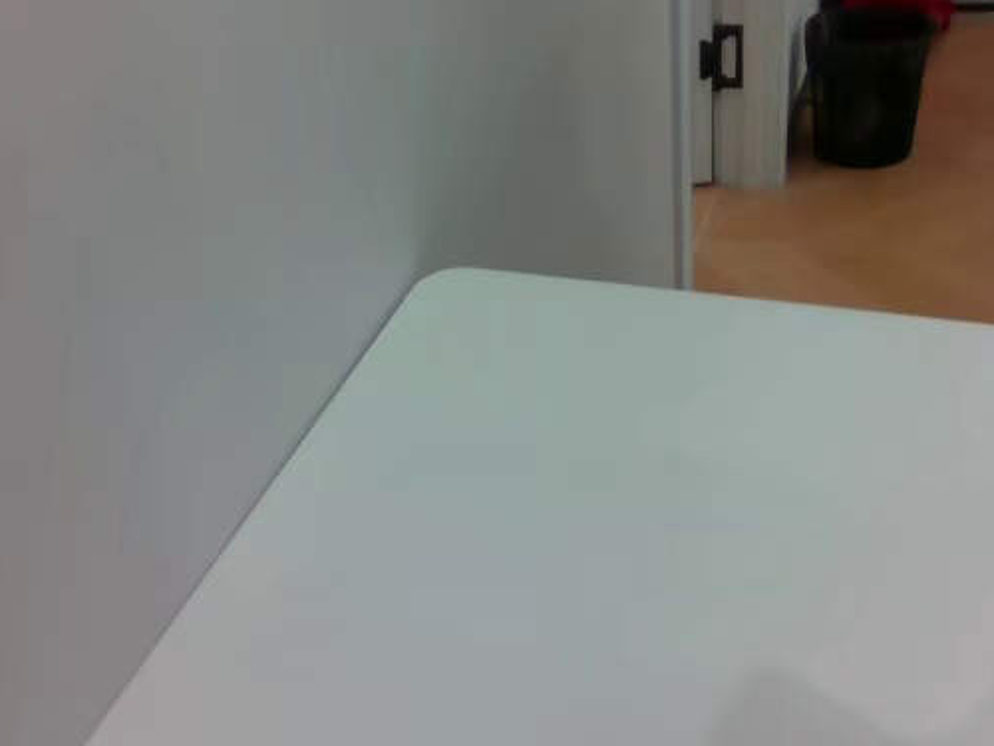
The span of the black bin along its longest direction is 0.34 meters.
